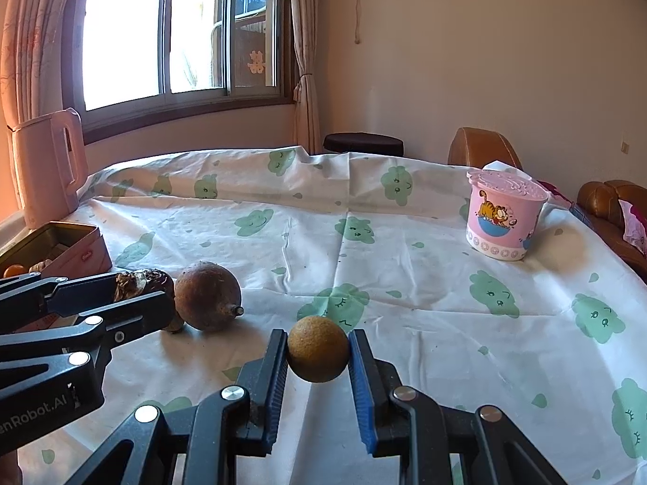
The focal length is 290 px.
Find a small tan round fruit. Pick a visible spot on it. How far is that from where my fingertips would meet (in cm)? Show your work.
Where the fingertips would meet: pixel (317, 342), depth ≈ 12.9 cm
Small tan round fruit: pixel (318, 345), depth ≈ 10.3 cm
Forward = object depth - fingertip depth = 10.3 - 12.9 = -2.6 cm
Right of the fingertips ≈ 0.0 cm
Down from the fingertips ≈ -0.6 cm
Total distance = sqrt(forward^2 + right^2 + down^2) = sqrt((-2.6)^2 + 0.0^2 + (-0.6)^2) = 2.7 cm
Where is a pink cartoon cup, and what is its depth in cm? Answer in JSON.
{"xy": [506, 202], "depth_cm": 24.7}
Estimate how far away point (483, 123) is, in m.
1.803
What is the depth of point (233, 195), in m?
0.404
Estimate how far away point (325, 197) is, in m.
0.382
